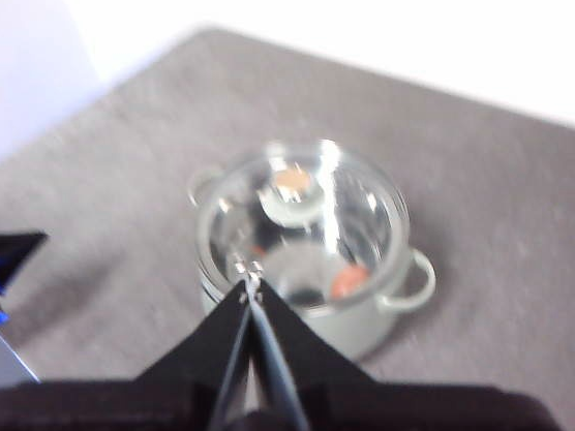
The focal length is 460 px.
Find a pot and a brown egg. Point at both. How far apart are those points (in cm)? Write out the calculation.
Pot: at (309, 217), depth ≈ 48.3 cm
Brown egg: at (349, 280), depth ≈ 51.2 cm
Difference across the image ≈ 8.4 cm
Depth difference = 51.2 - 48.3 = 2.9 cm
Distance = √(difference across the image² + depth difference²) = √(8.4² + 2.9²) = 8.9 cm
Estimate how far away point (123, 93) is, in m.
0.988
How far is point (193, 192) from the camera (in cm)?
62.3
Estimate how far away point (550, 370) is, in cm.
50.3
